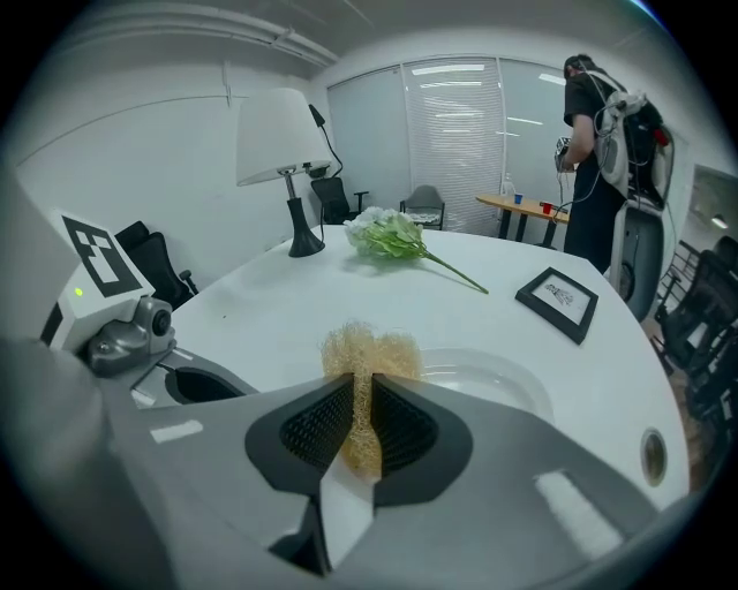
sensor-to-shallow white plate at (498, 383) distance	0.125 meters.
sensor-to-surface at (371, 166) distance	2.019 meters.
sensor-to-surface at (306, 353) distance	0.180 meters.
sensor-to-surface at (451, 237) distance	0.408 meters.
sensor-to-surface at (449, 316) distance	0.202 meters.
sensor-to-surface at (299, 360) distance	0.172 meters.
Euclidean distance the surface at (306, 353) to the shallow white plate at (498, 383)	0.195 meters.
